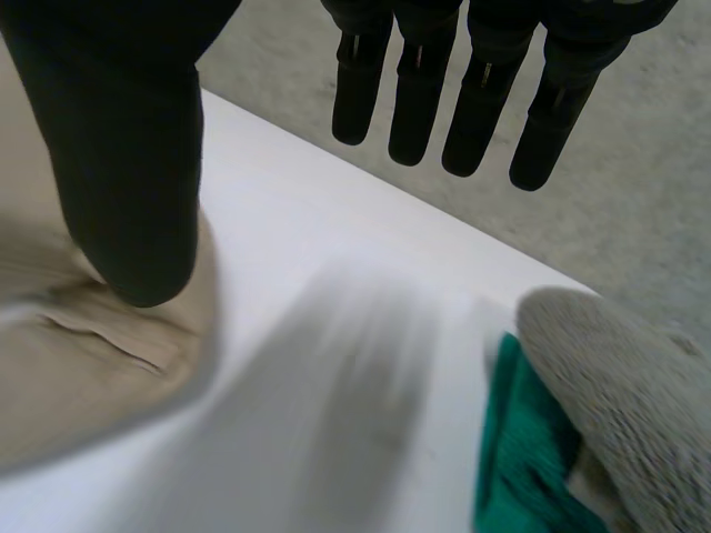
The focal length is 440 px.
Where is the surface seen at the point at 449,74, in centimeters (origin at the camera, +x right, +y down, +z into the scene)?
(11.2, -21.6, 50.0)

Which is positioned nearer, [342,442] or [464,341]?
[342,442]

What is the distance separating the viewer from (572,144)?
0.496 metres

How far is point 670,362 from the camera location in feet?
0.621

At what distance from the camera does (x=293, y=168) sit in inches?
18.82

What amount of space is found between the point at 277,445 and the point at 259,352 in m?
0.054

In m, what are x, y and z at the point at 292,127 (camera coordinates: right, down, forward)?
(-0.077, -0.179, 0.575)

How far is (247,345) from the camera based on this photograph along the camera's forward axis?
0.234 meters

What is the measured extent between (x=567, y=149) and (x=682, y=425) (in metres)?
0.415

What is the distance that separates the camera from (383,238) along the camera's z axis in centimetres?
41.7

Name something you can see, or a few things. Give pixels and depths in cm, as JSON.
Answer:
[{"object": "green cloth", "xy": [522, 445], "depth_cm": 19.7}]

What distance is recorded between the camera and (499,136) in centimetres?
51.2

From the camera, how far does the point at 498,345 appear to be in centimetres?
33.5

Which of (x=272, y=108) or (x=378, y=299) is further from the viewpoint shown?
(x=272, y=108)

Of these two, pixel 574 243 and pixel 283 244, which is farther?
pixel 574 243

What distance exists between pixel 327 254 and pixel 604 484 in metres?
0.233

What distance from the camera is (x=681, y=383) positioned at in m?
0.174

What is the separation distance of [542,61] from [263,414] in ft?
1.516
